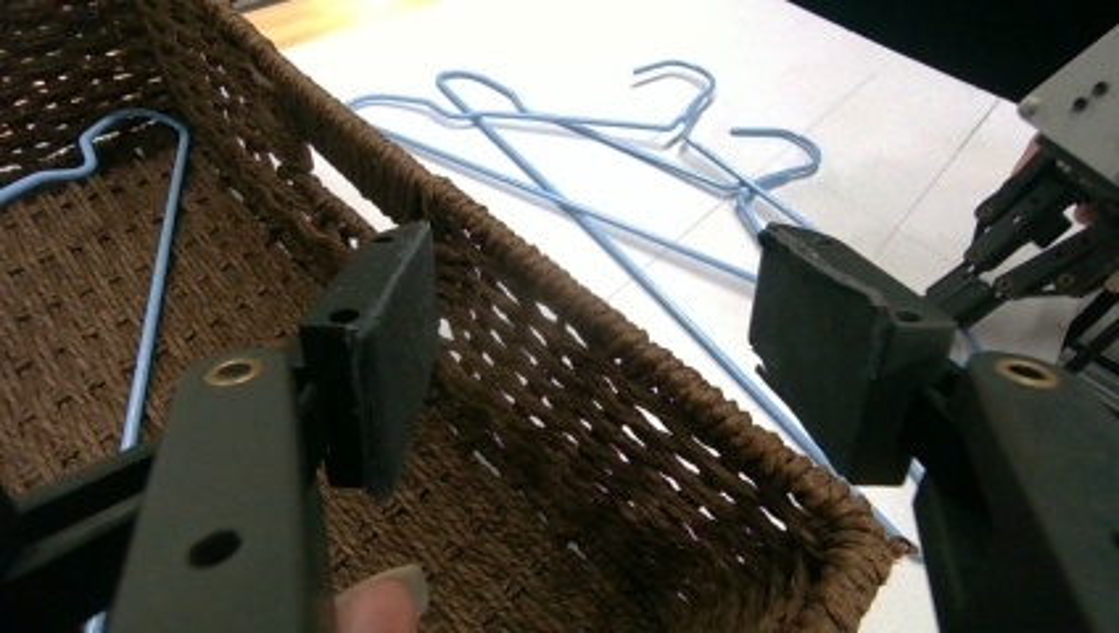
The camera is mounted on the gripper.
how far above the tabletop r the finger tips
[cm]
15.0 centimetres
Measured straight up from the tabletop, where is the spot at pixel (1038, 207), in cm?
7.8 centimetres
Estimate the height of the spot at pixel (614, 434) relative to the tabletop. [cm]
8.6 centimetres
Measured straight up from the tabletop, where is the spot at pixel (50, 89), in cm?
4.6 centimetres
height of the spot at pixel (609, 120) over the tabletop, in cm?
0.0 centimetres
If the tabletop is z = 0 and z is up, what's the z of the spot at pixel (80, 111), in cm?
3.2 centimetres
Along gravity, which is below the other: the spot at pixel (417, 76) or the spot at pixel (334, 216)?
The spot at pixel (417, 76)
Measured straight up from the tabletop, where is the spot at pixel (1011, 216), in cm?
6.8 centimetres
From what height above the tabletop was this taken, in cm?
23.2 centimetres
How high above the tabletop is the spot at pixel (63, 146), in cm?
1.7 centimetres
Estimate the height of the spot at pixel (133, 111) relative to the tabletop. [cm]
2.8 centimetres
